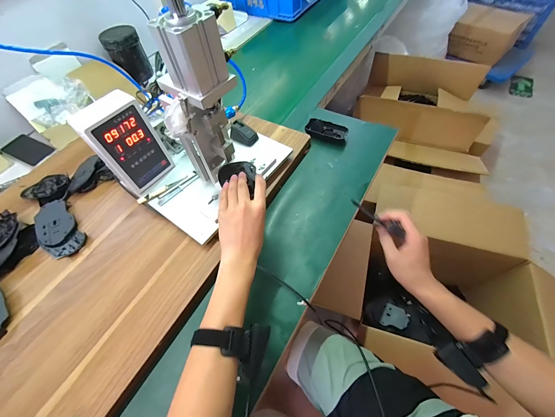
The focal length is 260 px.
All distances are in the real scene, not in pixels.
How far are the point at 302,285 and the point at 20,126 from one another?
945 mm

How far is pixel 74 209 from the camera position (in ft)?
1.905

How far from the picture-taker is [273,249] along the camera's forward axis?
1.752 ft

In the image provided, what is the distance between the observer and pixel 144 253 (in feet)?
1.718

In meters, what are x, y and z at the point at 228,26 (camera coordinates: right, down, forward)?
(-0.208, -0.764, 1.079)

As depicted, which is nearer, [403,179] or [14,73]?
[14,73]

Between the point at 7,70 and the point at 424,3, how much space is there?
189.3cm

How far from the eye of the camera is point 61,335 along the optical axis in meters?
0.453

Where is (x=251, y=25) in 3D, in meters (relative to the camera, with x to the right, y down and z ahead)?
(-0.112, -0.783, 1.098)

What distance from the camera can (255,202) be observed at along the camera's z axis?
1.351 ft

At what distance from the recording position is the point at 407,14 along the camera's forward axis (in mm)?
1474

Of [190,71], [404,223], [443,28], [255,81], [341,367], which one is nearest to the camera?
[190,71]

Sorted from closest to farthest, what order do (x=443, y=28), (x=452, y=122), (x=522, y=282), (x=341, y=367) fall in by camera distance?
(x=341, y=367)
(x=522, y=282)
(x=452, y=122)
(x=443, y=28)

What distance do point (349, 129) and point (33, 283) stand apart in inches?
30.68

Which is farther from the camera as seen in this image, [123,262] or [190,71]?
[123,262]

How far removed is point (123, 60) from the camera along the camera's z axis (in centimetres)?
84.6

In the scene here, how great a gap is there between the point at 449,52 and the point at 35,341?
2679 mm

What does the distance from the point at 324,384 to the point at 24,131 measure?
1068 mm

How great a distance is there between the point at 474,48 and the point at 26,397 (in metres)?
2.623

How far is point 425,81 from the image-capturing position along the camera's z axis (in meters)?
1.241

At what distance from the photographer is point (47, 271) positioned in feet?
1.661

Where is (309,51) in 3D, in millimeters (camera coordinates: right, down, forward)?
(149, -734, 1201)

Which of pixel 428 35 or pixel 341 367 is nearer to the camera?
pixel 341 367
